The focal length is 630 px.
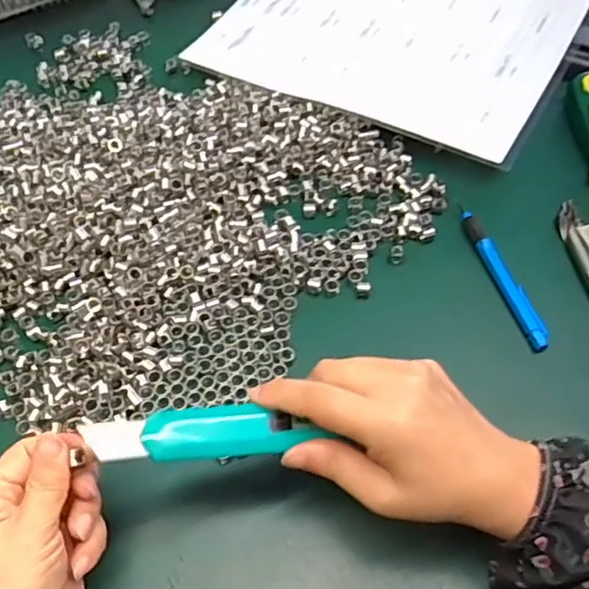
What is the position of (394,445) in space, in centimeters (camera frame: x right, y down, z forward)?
(4.5, 6.9, 27.9)

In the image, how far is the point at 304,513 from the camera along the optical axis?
1.163ft

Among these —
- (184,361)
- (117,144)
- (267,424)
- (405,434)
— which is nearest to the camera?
(405,434)

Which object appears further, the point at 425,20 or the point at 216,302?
the point at 425,20

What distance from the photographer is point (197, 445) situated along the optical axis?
29.5 cm

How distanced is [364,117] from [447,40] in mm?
117

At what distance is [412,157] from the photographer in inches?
20.21

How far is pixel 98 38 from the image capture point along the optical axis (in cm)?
61.1

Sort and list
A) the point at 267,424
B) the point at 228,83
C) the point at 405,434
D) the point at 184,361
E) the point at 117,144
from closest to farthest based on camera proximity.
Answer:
the point at 405,434
the point at 267,424
the point at 184,361
the point at 117,144
the point at 228,83

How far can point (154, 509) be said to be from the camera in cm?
35.1

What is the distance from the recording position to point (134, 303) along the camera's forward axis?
0.42 meters

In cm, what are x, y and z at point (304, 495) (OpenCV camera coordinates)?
(0.6, 12.0, 36.1)

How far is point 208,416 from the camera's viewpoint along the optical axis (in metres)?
0.30

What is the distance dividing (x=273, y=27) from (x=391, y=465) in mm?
452

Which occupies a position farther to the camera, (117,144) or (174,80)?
(174,80)

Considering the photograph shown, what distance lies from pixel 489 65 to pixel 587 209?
0.15 meters

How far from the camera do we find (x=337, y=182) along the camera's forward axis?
49.6 cm

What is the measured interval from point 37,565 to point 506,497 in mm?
217

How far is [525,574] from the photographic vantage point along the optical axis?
0.29 metres

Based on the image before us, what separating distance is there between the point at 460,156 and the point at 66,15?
41.9 centimetres

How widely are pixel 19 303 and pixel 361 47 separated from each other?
0.36m

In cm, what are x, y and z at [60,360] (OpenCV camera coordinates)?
(-15.3, 4.4, 40.2)

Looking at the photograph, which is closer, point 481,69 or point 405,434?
point 405,434
